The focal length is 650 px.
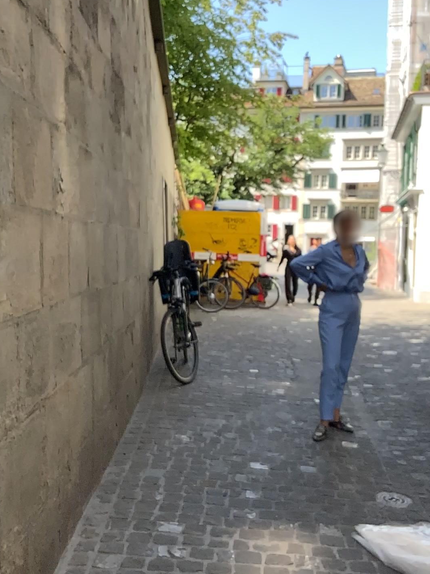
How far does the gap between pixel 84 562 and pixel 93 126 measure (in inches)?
82.6

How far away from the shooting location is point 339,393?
465 centimetres

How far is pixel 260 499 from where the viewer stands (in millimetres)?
3334

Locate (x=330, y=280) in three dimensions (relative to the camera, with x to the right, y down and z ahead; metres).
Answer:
(0.80, -0.04, 4.52)

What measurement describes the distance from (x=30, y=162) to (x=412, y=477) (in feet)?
9.11

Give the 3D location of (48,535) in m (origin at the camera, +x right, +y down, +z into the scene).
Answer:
(-0.62, 0.92, 2.51)

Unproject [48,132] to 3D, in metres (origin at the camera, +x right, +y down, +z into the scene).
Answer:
(-0.63, -0.59, 2.48)

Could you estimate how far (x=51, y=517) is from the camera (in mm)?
2547

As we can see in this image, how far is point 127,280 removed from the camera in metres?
4.61

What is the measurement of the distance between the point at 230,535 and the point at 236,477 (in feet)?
2.27

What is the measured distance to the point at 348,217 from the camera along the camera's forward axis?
469 centimetres

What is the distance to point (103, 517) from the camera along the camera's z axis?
3038 millimetres

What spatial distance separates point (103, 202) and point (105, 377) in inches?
39.3

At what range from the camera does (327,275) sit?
178 inches

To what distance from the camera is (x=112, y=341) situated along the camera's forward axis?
3944 mm

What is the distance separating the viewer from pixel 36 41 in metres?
2.30
